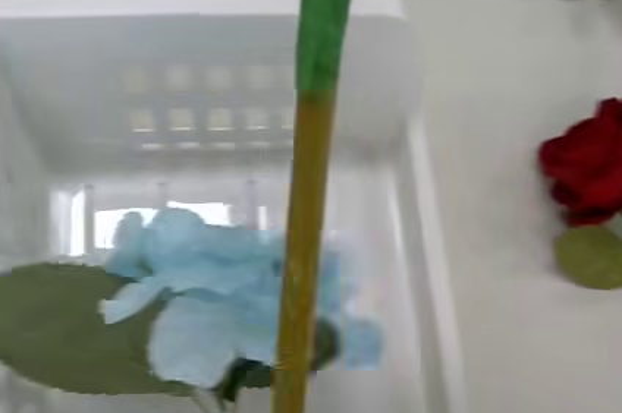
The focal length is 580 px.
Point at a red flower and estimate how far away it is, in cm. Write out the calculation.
Position in the image: (586, 170)
Edge pixels: (580, 122), (580, 224)
Span in the image = 224 - 122 = 102 px
Real span ≈ 7.0 cm
Distance = focal length · real span / span in the image = 580 · 7.0 / 102 = 39.8 cm
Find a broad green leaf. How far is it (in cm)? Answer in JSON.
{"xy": [591, 255], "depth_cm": 39.3}
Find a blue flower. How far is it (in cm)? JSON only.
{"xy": [225, 298], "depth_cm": 25.2}
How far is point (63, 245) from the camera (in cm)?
37.1
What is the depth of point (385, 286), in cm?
38.4
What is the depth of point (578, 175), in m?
0.380
